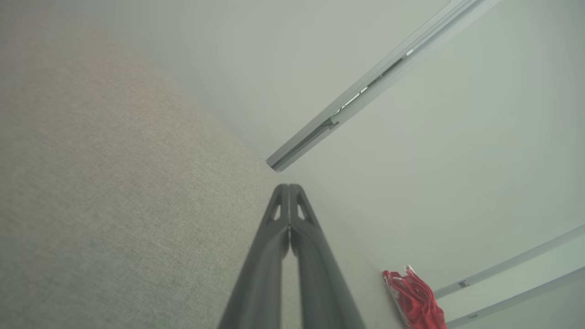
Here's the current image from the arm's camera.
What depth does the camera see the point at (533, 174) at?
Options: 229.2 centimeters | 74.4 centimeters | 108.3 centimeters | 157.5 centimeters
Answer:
74.4 centimeters
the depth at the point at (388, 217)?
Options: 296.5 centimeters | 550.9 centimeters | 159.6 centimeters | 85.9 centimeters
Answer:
85.9 centimeters
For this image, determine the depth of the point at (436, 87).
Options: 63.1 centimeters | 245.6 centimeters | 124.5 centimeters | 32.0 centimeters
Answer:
63.1 centimeters
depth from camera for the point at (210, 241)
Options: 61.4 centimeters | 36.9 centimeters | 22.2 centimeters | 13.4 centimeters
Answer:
22.2 centimeters
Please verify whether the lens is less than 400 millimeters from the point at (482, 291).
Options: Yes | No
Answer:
No
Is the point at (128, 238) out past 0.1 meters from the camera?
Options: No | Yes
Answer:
Yes
